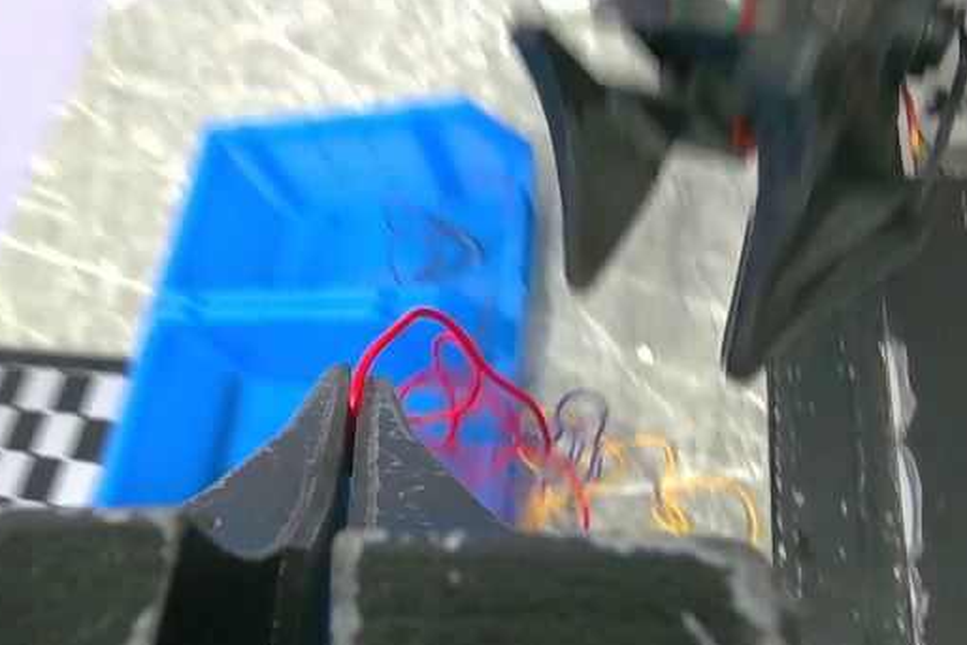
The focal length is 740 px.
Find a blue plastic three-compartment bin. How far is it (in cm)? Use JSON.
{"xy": [325, 225], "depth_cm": 61.6}
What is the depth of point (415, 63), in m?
0.672
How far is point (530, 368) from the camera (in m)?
0.509
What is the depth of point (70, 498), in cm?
55.8
